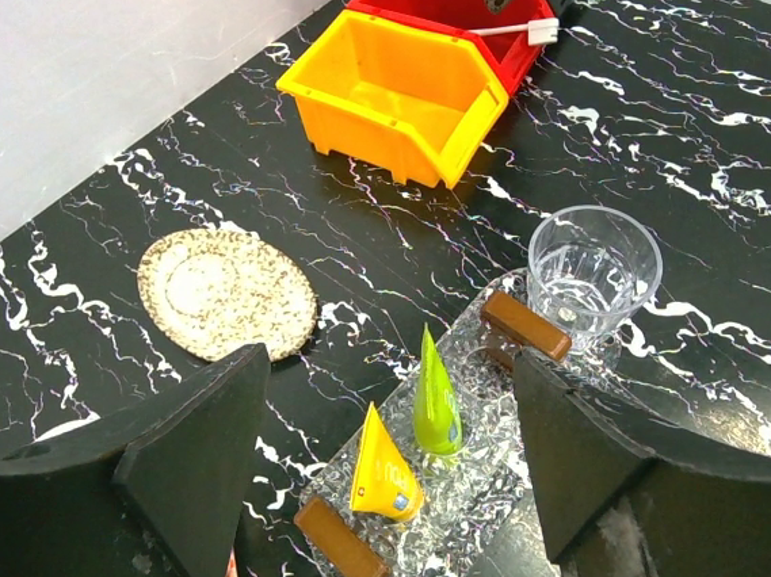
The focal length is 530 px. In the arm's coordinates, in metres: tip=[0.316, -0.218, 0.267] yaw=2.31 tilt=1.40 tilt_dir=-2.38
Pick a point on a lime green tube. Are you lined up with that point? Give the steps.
Lime green tube: at (436, 411)
Where the gripper would land if lowered vertically: (431, 499)
Offset right in the image: about 0.009 m
Offset up in the image: about 0.020 m
Image right, in the arm's axes = (cos(yaw), sin(yaw)) = (cos(2.31), sin(2.31)) = (-0.674, 0.739)
Image up, in the arm's axes = (-sin(yaw), cos(yaw)) = (-0.739, -0.674)
Move = offset right * image right + offset up * image up = 0.009 * (-0.674, 0.739) + 0.020 * (-0.739, -0.674) = (-0.021, -0.007) m
Goal = tip + move = (0.316, -0.218) + (-0.021, -0.007) = (0.295, -0.225) m
Distance to move = sqrt((-0.021)^2 + (-0.007)^2) = 0.022 m
Lined up (within 0.02 m)? 0.022 >= 0.02, so no
